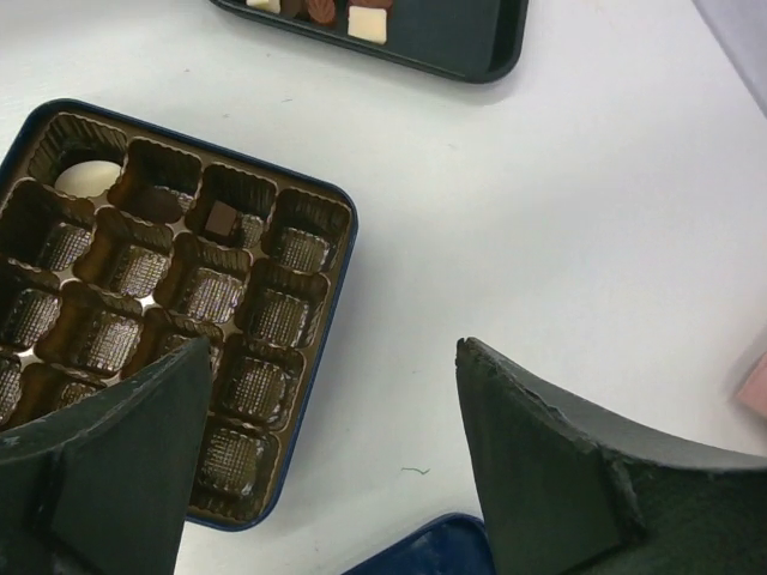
Measured left/right from the fingertips, the tray near (84,282) sits 5.0in left.
